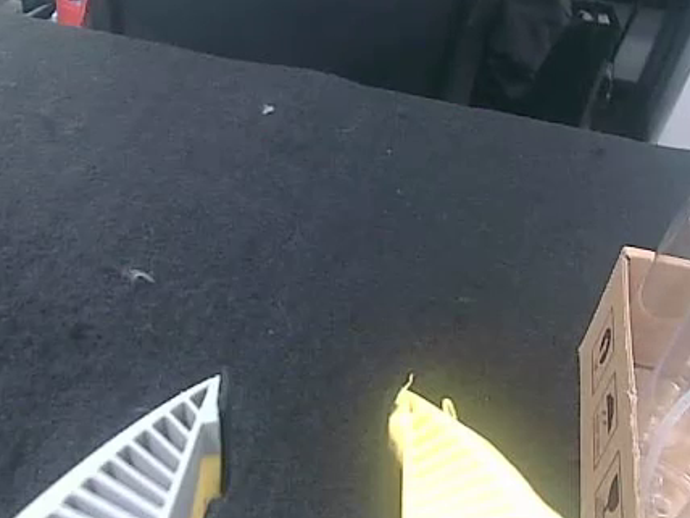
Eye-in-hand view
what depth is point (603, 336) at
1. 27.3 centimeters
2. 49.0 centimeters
1.
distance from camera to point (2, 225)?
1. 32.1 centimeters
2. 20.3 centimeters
1.
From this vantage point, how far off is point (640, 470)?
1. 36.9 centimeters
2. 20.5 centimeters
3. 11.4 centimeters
2.
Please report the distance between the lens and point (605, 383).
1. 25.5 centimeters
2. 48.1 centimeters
1.
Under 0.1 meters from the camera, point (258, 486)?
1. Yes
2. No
2.
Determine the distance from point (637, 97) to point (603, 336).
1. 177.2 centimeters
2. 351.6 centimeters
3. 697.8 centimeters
1.
